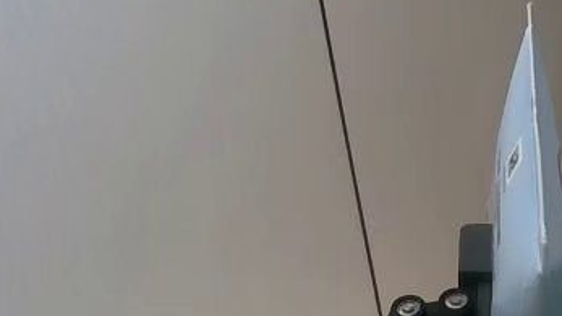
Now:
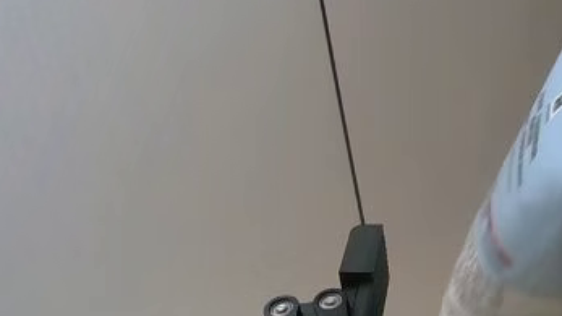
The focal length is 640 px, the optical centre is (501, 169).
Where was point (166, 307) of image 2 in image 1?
[167, 307]
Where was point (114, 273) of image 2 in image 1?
[116, 273]
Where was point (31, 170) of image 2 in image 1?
[33, 172]
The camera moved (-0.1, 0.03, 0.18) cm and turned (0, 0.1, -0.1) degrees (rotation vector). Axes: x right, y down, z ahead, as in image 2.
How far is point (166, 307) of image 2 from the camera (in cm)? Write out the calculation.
Same point in image 1: (167, 307)
Lens distortion: small
With the camera's turn undone = (167, 307) rotated by (0, -0.1, 0.1) degrees = (165, 307)
Parallax in x = 165 − 166 = -1 px, too small to triangulate
Depth ≈ 47.3 cm
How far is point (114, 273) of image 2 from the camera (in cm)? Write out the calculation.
Same point in image 1: (116, 273)
Lens distortion: too large to triangulate
Depth ≈ 43.6 cm
